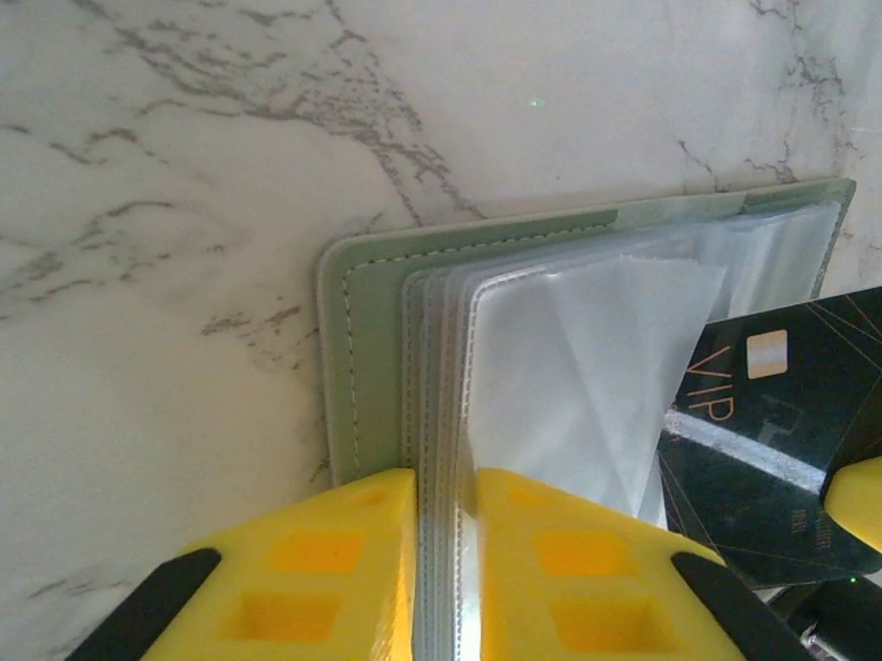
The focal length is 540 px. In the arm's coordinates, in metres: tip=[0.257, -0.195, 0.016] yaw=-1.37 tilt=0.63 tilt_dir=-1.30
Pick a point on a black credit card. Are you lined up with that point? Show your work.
Black credit card: at (772, 441)
Spot straight below the gripper: (444, 496)
Gap right in the picture: about 0.082 m
Gap up in the picture: about -0.013 m (measured parallel to the ground, though from here the point appears above the landing spot)
Picture right, in the arm's axes = (cos(yaw), sin(yaw)) = (cos(-1.37), sin(-1.37)) = (0.199, -0.980)
Picture up, in the arm's axes = (-sin(yaw), cos(yaw)) = (0.980, 0.199)
Move = gap right * picture right + gap up * picture up = 0.082 * (0.199, -0.980) + (-0.013) * (0.980, 0.199) = (0.004, -0.083) m
Target = tip + move = (0.257, -0.195) + (0.004, -0.083) = (0.261, -0.278) m
Distance to move = sqrt(0.004^2 + (-0.083)^2) = 0.083 m
Lined up (within 0.02 m)? 0.083 >= 0.02, so no
